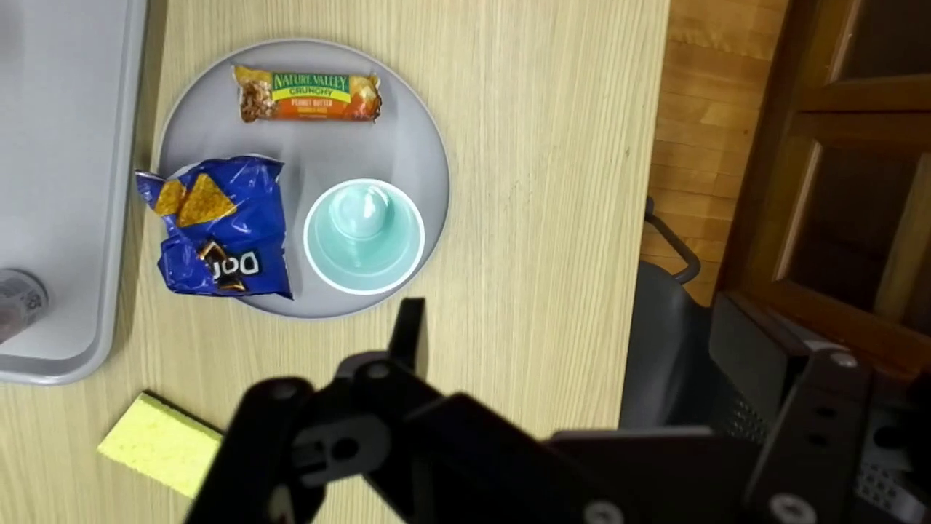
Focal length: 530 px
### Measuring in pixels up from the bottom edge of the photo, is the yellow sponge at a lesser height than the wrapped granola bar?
yes

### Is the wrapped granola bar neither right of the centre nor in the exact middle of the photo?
yes

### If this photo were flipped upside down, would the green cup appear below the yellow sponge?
yes

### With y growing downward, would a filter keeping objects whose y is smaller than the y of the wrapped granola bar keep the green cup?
no

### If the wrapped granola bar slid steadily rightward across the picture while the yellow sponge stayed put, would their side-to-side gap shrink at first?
no

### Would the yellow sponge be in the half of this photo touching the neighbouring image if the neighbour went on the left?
yes

